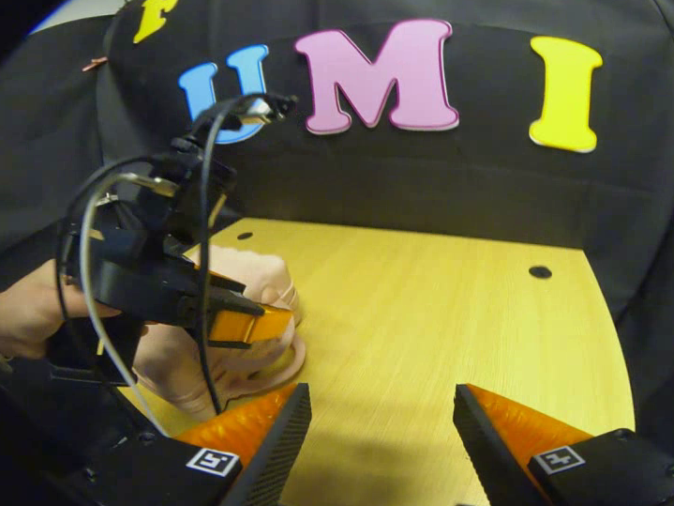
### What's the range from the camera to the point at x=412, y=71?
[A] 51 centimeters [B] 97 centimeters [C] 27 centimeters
[A] 51 centimeters

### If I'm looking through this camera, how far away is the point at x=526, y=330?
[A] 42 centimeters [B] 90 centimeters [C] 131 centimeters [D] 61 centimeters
[A] 42 centimeters

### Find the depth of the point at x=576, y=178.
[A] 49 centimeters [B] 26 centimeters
[A] 49 centimeters

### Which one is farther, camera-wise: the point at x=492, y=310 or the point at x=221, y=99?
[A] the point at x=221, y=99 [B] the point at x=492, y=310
[A] the point at x=221, y=99

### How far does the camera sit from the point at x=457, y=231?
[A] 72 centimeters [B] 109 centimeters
[A] 72 centimeters

